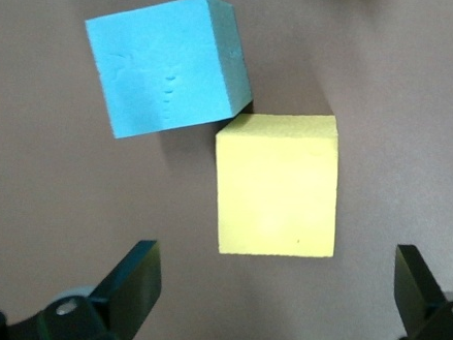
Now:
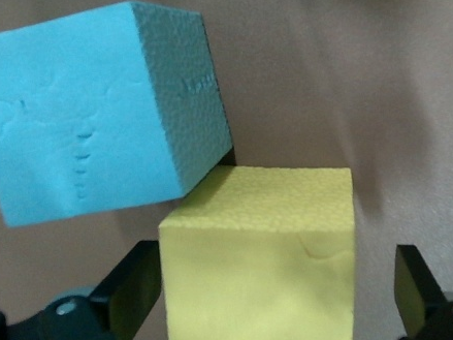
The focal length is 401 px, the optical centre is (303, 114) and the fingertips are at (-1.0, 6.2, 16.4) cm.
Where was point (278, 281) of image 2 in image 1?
[291, 170]
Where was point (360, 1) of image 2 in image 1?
[343, 0]
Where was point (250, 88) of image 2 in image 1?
[265, 58]
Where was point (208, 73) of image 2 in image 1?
[238, 46]
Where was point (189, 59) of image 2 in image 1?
[229, 35]
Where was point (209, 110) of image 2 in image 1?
[240, 70]
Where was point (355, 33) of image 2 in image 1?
[339, 22]
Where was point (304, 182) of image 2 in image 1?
[304, 121]
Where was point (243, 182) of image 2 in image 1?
[261, 120]
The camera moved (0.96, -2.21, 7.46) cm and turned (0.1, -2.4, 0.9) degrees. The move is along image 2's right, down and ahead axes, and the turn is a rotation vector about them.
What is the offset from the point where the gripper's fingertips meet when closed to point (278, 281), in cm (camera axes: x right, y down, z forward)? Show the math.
In image 1: (291, 170)
Lens distortion: small
Without the rotation = (291, 170) rotated by (-0.1, 2.4, -0.9) degrees = (309, 171)
Disparity in y = 171 - 281 = -110 px
Pixels from centre = 171 - 114 = 57 px
Depth = (focal length * move down - pixels from centre * move ahead) / disparity = (401 * (-2.21) - 57 * 7.46) / (-110) = (-886.21 - 425.22) / (-110) = -1311.43 / (-110) = 11.9 cm
Right of the camera = (x - centre x) * depth / focal length = (278 - 303) * 11.9 / 401 = -0.7 cm
Down from the camera = (y - centre y) * depth / focal length = (281 - 114) * 11.9 / 401 = 5.0 cm
From the fingertips = (right, down, depth) - fingertips = (-0.7, 5.0, 11.9) - (-1.0, 6.2, 16.4) = (0.3, -1.2, -4.5) cm
Between the fingers? maybe
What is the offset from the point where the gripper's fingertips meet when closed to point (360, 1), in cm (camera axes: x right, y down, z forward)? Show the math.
In image 1: (343, 0)
Lens distortion: small
Without the rotation = (343, 0) rotated by (-0.1, 2.4, -0.9) degrees = (358, -1)
Disparity in x = 358 - 360 = -2 px, too small to triangulate
Estimated depth ≈ 16.0 cm
Right of the camera = (x - centre x) * depth / focal length = (360 - 303) * 16.0 / 401 = 2.3 cm
Down from the camera = (y - centre y) * depth / focal length = (1 - 114) * 16.0 / 401 = -4.5 cm
From the fingertips = (right, down, depth) - fingertips = (2.3, -4.5, 16.0) - (-1.0, 6.2, 16.4) = (3.3, -10.7, -0.4) cm
Between the fingers? no
